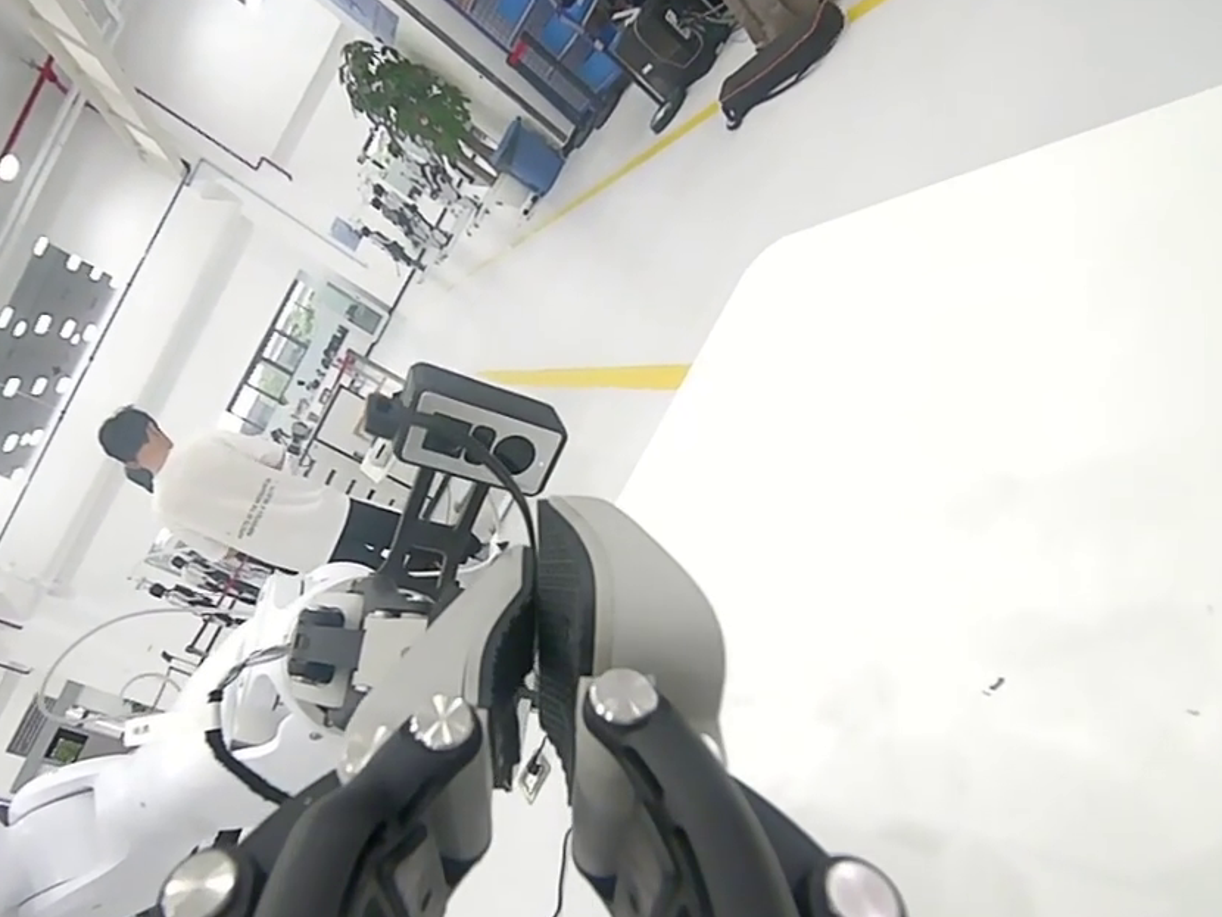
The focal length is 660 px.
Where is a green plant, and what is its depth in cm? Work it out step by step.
Pixel: (398, 96)
Edge pixels: (342, 64), (479, 140)
Apparent size = sqrt((479 - 342)^2 + (140 - 64)^2) = 157 px
Physical size ≈ 116.8 cm
Depth = focal length * physical size / apparent size = 660 * 116.8 / 157 = 491.0 cm
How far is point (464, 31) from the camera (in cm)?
442.3
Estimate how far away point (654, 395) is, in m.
2.318
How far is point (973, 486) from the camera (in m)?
0.403
